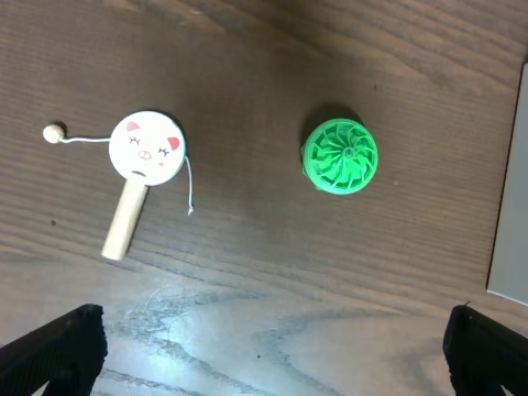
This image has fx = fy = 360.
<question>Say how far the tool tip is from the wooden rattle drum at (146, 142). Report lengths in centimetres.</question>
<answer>18.2 centimetres</answer>
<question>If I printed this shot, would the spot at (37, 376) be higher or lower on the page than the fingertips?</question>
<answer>lower</answer>
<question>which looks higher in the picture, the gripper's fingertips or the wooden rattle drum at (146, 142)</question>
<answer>the wooden rattle drum at (146, 142)</answer>
